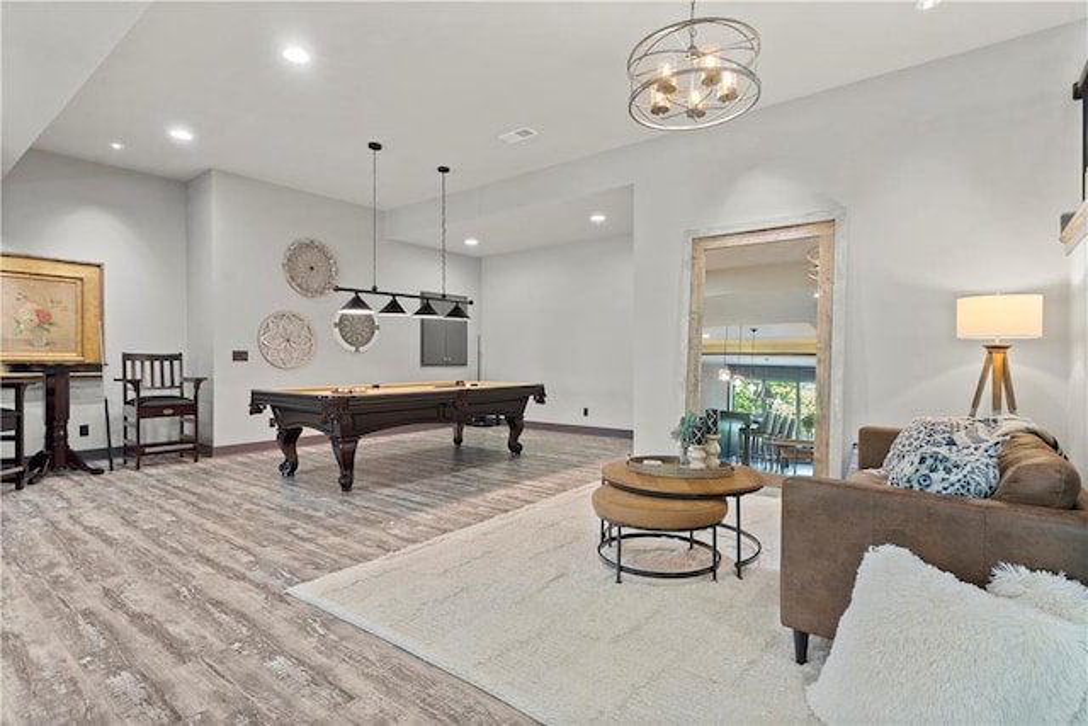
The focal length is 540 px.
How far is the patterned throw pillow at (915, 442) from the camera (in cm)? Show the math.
Opposite edges: (885, 456), (959, 420)
Real size ≈ 40.9 cm
Apparent size = √((959 - 885)² + (456 - 420)²) = 82 px
Depth = focal length · real size / apparent size = 540 · 40.9 / 82 = 269.3 cm
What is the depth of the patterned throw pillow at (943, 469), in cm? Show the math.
Opposite edges: (887, 475), (999, 475)
Real size ≈ 37.8 cm
Apparent size = 999 - 887 = 112 px
Depth = focal length · real size / apparent size = 540 · 37.8 / 112 = 182.2 cm
